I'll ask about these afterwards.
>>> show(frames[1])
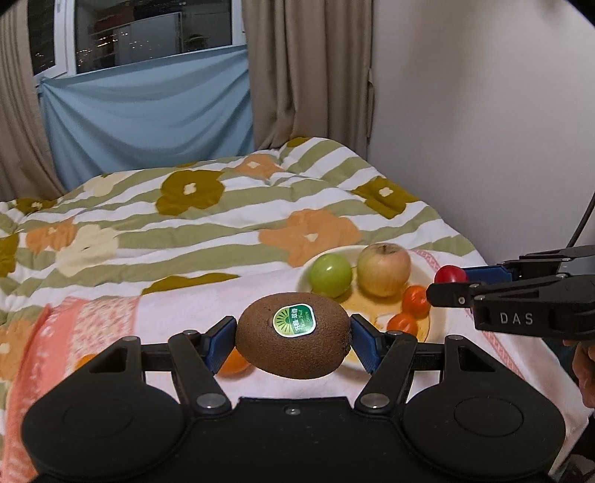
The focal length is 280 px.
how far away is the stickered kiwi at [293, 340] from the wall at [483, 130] I'd say 102.7 cm.
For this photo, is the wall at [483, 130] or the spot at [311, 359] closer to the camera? The spot at [311, 359] is nearer the lens.
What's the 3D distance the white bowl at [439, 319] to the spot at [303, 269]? The distance is about 18.6 cm.
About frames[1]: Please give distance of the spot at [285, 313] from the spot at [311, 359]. About 2.7 cm.
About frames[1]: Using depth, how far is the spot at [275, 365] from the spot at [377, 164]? It's about 147.7 cm.
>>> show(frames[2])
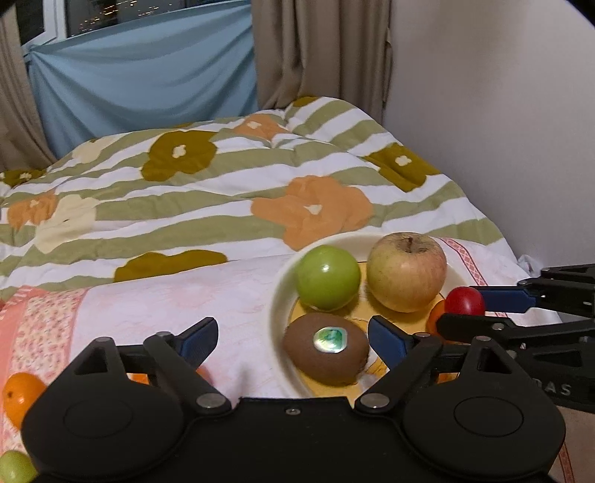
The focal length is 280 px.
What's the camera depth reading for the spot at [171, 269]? Depth: 51.8 cm.
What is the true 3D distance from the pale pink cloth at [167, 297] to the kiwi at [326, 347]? Straight line: 16.7 cm.
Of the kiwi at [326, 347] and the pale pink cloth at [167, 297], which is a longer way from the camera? I'd go with the pale pink cloth.
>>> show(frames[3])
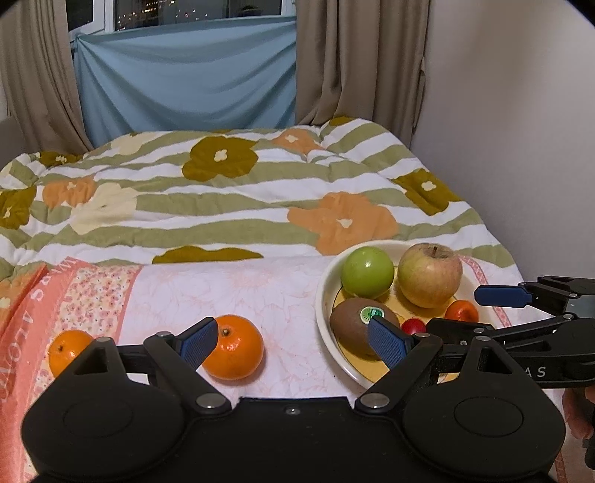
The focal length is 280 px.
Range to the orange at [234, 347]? 20.9 cm or so.
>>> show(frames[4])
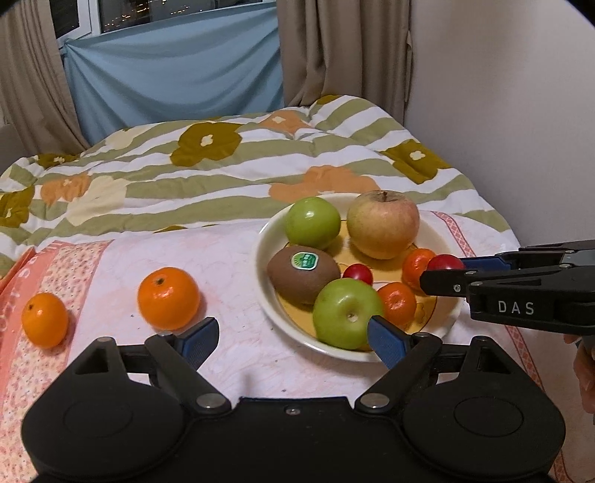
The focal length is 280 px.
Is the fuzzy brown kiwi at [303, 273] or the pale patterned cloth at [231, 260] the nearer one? The fuzzy brown kiwi is closest.
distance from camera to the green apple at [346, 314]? The green apple at [346, 314] sits about 18.3 cm away.
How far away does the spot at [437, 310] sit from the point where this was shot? Depth: 22.5 cm.
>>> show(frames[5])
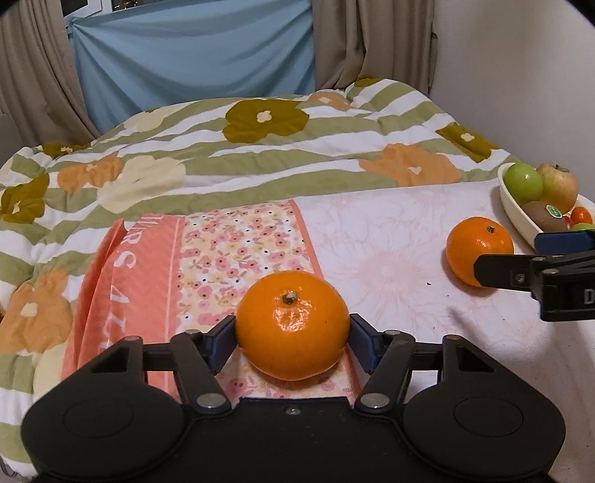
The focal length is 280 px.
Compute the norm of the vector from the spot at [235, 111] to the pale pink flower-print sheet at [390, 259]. About 81.4 cm, straight-line.
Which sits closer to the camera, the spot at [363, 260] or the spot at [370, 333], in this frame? the spot at [370, 333]
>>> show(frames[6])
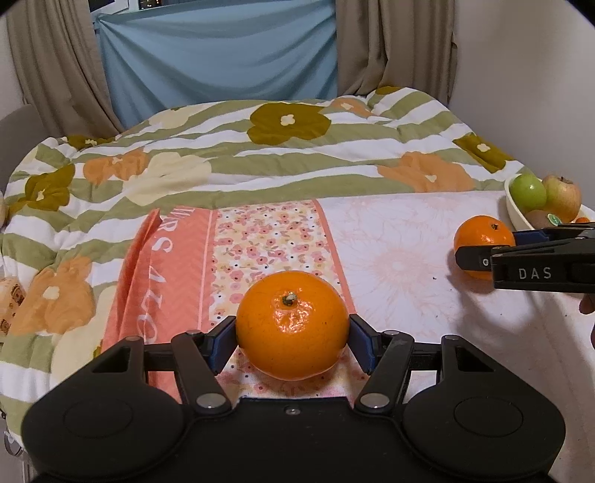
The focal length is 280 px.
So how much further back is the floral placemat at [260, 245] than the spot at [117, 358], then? Close to 17.1 cm.
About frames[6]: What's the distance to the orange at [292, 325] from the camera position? The orange at [292, 325] sits about 12.4 cm away.
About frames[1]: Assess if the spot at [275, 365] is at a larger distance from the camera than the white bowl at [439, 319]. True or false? false
